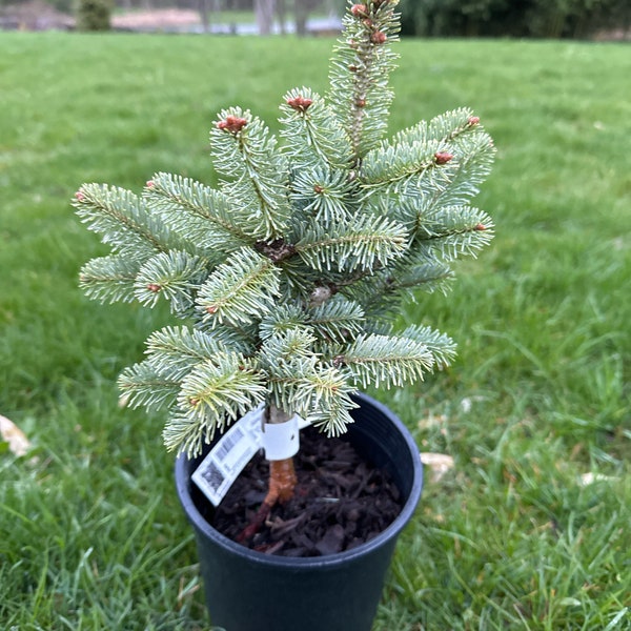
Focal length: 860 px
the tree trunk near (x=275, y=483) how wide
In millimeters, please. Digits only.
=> 18
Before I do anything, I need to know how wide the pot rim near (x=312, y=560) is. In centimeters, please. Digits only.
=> 14.6
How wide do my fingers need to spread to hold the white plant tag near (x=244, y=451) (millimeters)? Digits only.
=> 25
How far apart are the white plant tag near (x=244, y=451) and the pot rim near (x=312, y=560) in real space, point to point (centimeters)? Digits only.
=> 9.9
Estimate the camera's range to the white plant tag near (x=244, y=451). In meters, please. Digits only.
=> 0.595
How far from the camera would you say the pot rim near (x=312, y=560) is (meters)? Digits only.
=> 0.530
